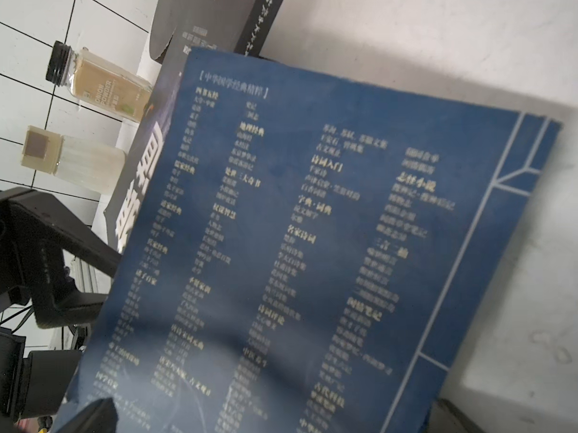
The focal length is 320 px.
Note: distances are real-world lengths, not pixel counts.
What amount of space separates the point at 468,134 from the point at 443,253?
0.106ft

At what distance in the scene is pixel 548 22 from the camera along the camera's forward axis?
0.096 m

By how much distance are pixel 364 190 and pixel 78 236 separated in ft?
0.420

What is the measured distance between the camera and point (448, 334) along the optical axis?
0.302 feet

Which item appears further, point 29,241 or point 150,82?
point 150,82

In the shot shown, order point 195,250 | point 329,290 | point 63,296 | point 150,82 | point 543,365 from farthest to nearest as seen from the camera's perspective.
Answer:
point 150,82
point 63,296
point 195,250
point 329,290
point 543,365

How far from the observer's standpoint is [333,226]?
0.354 feet

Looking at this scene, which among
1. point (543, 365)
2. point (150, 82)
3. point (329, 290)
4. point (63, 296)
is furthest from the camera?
point (150, 82)

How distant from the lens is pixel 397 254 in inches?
3.92

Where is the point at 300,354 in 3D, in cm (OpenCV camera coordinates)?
(0.3, 4.4, 10.7)

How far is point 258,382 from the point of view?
110 millimetres

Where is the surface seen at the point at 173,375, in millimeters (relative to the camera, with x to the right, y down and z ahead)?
(-46, 59, 122)

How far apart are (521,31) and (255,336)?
0.122m

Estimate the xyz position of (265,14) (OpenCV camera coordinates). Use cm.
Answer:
(-1.2, -9.2, 16.2)

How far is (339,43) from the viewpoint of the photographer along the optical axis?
0.158m

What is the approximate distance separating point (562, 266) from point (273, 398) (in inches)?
3.58

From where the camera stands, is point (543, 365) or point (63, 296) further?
point (63, 296)

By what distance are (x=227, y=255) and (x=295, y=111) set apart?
56 millimetres

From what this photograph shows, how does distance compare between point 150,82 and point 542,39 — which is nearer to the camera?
point 542,39

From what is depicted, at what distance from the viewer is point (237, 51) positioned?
163 millimetres

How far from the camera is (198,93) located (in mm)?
135

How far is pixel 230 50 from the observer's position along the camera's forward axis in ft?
0.545

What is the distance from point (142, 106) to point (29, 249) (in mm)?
288
